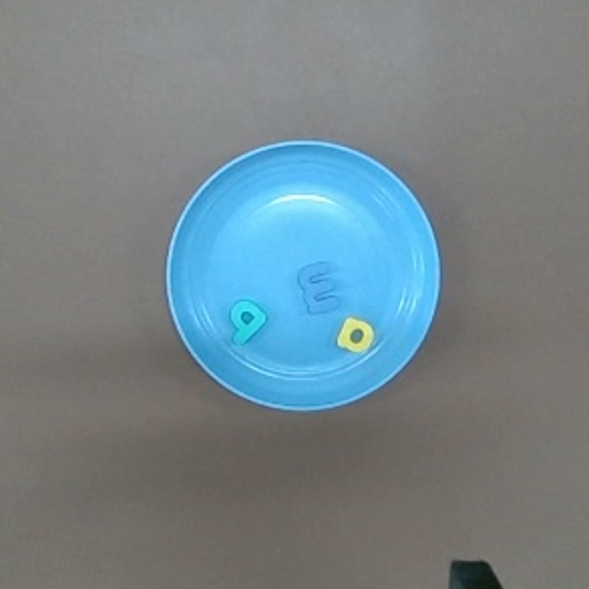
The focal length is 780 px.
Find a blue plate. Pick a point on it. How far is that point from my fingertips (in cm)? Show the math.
Where the fingertips would meet: at (222, 578), depth ≈ 16.4 cm
Blue plate: at (302, 260), depth ≈ 58.0 cm
Ahead = object depth - fingertip depth = 58.0 - 16.4 = 41.6 cm
Right of the fingertips ≈ 3.3 cm
Down from the fingertips ≈ -8.0 cm
Total distance = √(ahead² + right² + down²) = √(41.6² + 3.3² + (-8.0)²) = 42.5 cm
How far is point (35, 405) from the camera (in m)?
0.596
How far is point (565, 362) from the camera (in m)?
0.599
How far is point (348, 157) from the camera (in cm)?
55.4
